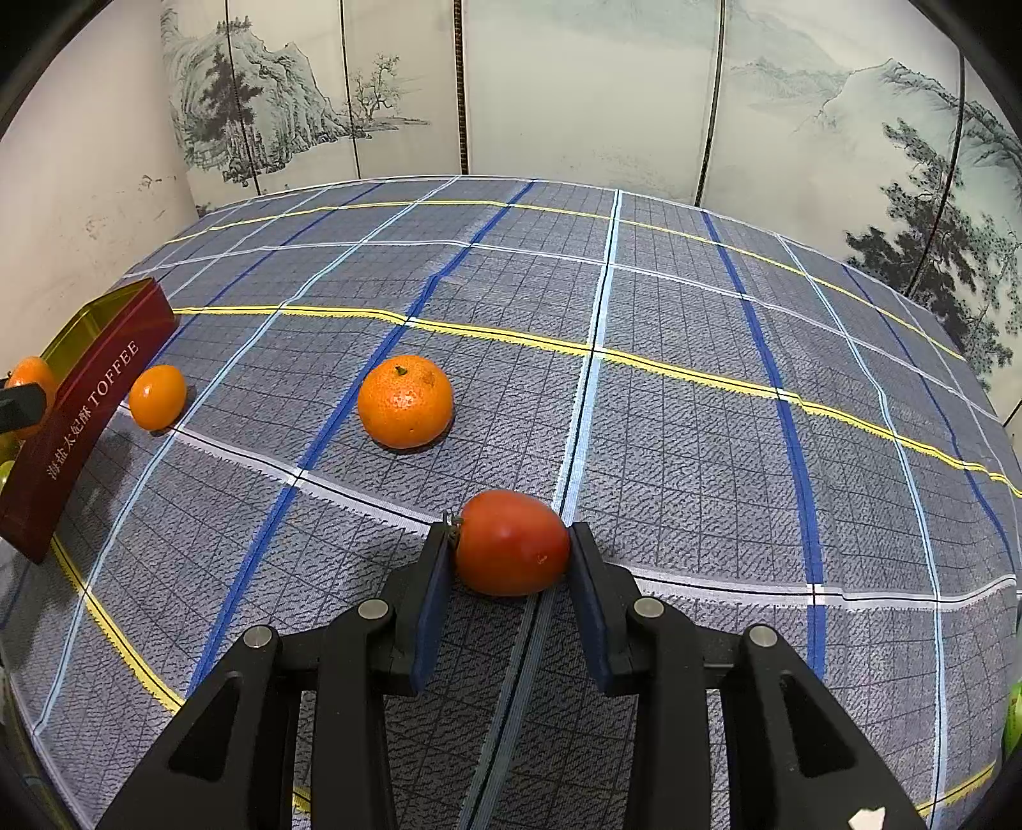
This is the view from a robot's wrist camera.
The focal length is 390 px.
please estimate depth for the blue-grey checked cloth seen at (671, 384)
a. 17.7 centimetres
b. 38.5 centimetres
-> a.
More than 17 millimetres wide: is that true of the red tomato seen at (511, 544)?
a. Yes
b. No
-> a.
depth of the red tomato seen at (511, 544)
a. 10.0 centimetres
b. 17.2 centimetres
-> a.
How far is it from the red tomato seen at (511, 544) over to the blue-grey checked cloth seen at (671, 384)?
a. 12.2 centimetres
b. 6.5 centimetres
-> a.
